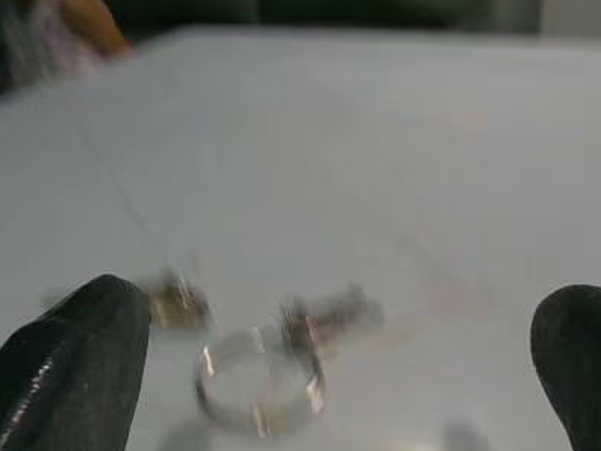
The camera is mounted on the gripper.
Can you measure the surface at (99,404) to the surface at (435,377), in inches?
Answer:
6.1 in
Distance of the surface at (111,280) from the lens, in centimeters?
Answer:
9.6 cm
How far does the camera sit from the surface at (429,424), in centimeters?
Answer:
19.0 cm
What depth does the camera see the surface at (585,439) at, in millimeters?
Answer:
86 mm
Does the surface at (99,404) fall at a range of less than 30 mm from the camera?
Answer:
no
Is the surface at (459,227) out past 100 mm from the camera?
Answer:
yes
